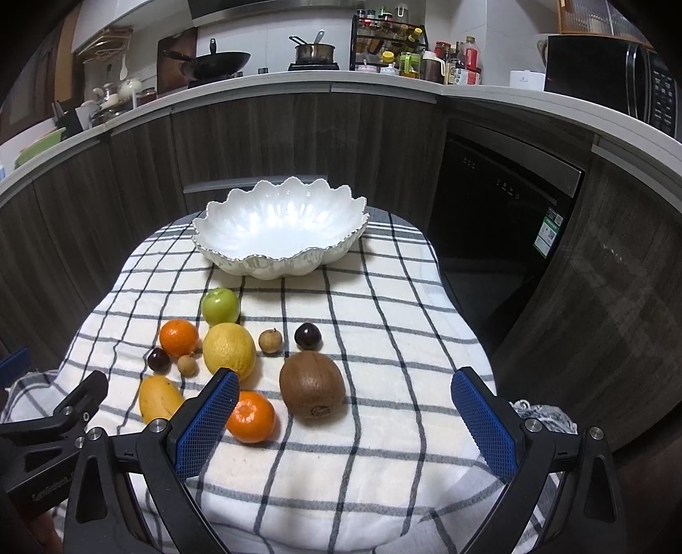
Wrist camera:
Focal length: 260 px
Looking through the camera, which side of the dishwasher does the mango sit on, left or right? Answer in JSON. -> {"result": "left"}
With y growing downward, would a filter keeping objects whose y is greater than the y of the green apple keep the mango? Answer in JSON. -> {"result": "yes"}
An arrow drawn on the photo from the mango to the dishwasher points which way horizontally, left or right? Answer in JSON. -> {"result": "right"}
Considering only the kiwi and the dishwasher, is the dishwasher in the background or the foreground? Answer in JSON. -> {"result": "the background"}
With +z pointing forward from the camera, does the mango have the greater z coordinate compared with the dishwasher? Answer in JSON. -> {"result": "no"}
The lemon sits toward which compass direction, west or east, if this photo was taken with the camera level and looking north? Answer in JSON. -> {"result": "west"}
